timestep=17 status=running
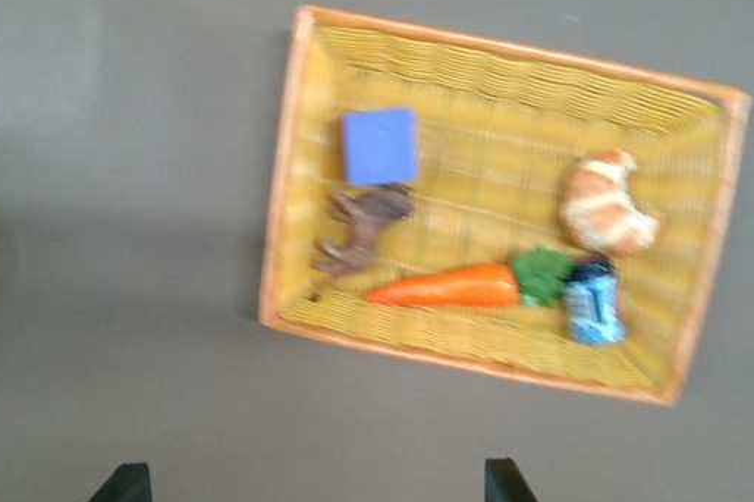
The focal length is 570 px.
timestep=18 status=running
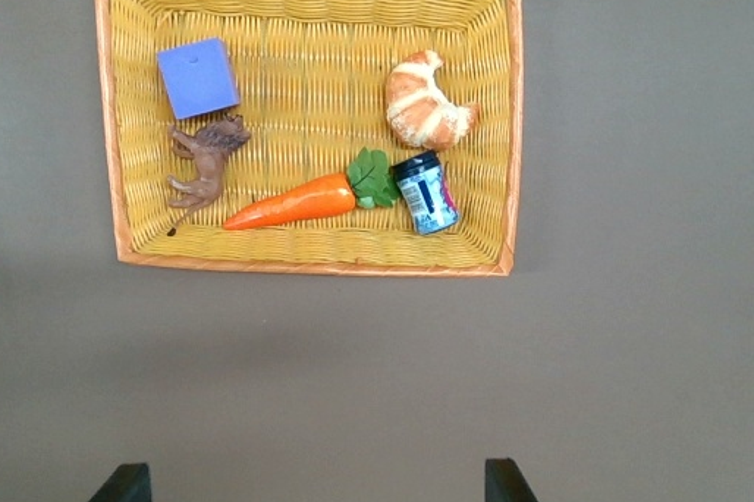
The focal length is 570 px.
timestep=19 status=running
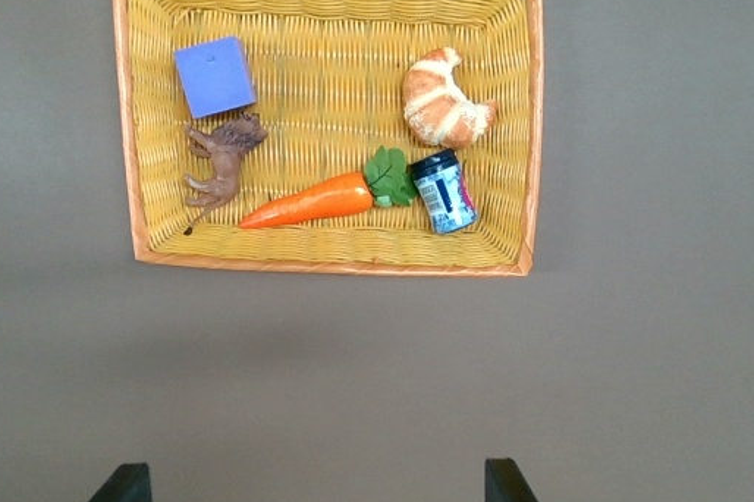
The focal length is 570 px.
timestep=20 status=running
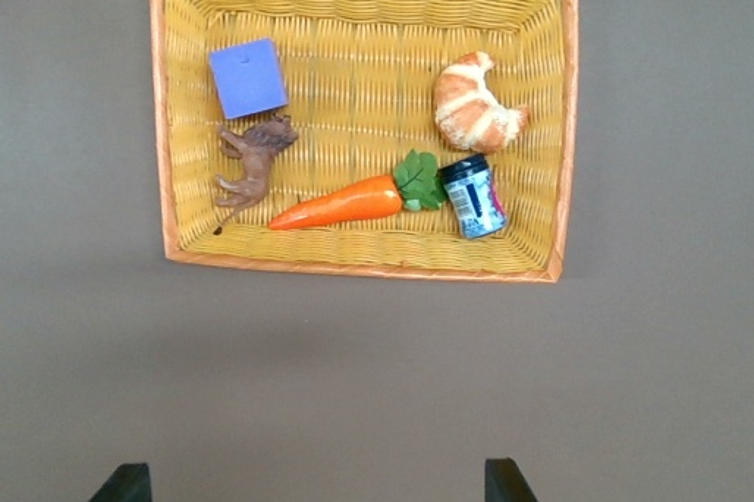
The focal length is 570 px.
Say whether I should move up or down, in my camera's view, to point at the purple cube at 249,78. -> Up.
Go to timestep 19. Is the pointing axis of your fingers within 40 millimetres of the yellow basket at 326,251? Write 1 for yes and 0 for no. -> 1
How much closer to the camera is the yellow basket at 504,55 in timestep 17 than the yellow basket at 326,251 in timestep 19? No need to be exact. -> 103 millimetres.
